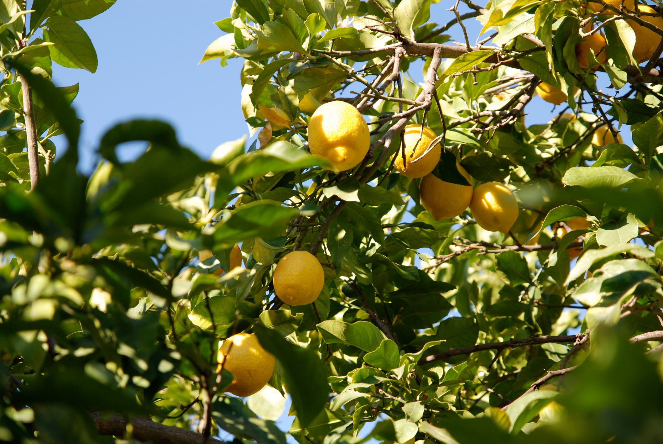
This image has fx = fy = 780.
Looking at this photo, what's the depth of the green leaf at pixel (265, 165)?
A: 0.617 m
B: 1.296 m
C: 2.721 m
A: 0.617 m

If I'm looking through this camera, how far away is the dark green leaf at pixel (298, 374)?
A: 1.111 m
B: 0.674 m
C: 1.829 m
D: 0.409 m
B: 0.674 m

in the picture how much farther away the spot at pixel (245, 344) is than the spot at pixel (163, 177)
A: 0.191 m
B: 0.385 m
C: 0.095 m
B: 0.385 m

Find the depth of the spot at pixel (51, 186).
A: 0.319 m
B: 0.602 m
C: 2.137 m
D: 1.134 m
B: 0.602 m

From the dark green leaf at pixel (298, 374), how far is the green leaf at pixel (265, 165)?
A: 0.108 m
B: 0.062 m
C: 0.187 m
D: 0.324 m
C: 0.187 m

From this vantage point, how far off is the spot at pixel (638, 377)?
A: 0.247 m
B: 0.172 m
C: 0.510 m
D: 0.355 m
C: 0.510 m

